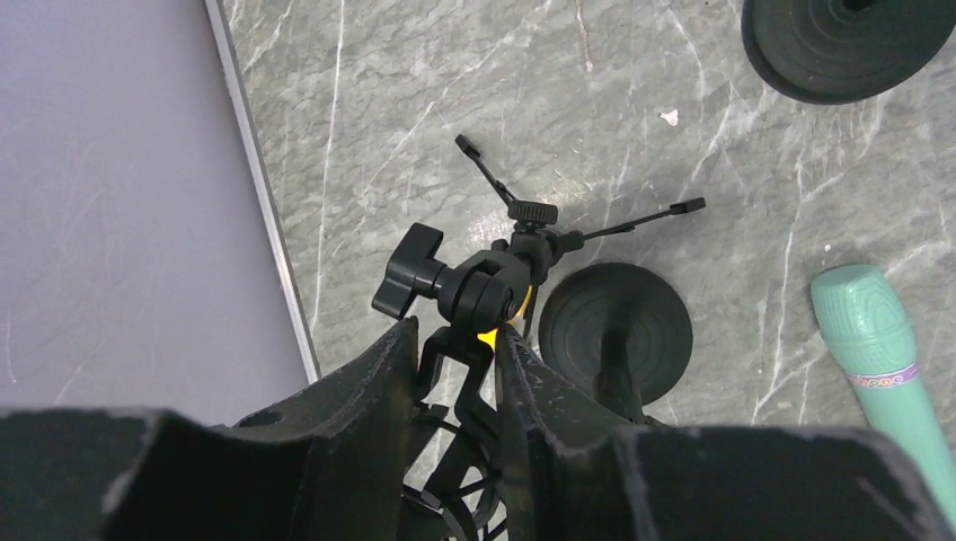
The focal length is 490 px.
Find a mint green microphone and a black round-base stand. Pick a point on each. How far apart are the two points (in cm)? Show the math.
Mint green microphone: at (861, 315), depth ~ 28.6 cm
Black round-base stand: at (616, 333), depth ~ 34.8 cm
Offset in the image plane ~ 13.1 cm
Depth offset = 34.8 - 28.6 = 6.2 cm
Total distance = sqrt(offset in the image plane**2 + depth offset**2) = sqrt(13.1**2 + 6.2**2) = 14.5 cm
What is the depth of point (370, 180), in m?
0.396
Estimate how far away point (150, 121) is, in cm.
36.7
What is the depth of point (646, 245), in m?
0.351
